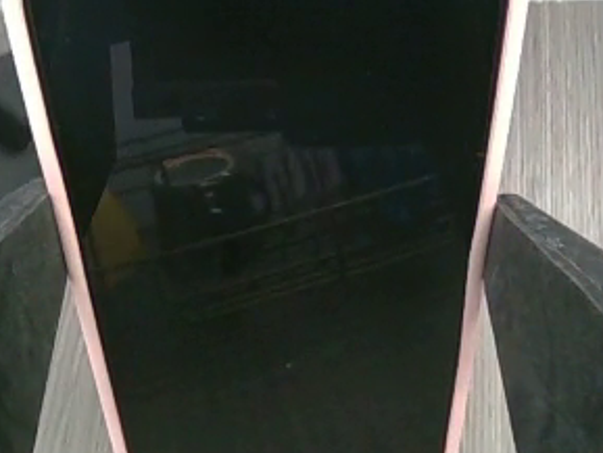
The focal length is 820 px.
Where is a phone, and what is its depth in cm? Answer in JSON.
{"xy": [268, 63], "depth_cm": 12.3}
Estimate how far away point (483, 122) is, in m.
0.129
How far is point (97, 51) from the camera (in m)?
0.120
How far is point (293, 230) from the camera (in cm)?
14.0
